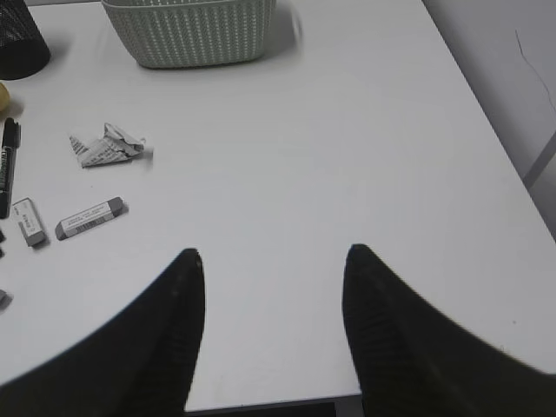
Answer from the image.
Which way should the end effector shift to line up with the basket at pixel x=167, y=34, left or right? Reply in plain English.
Answer: With respect to the fingers, the basket at pixel x=167, y=34 is located on the left.
How far in front of the tool tip does the basket at pixel x=167, y=34 sit along the approach axis, ignoring sideways offset? Measure in cm. Reply in plain English.
Answer: Counting only the direction the gripper points, the basket at pixel x=167, y=34 is ahead of the jaw tips by 42 centimeters.
Estimate the distance from the fingertips to the white label at pixel x=23, y=210. Measure in cm. Reply in plain English.
Answer: The white label at pixel x=23, y=210 sits 36 centimeters from the gripper's fingertips.
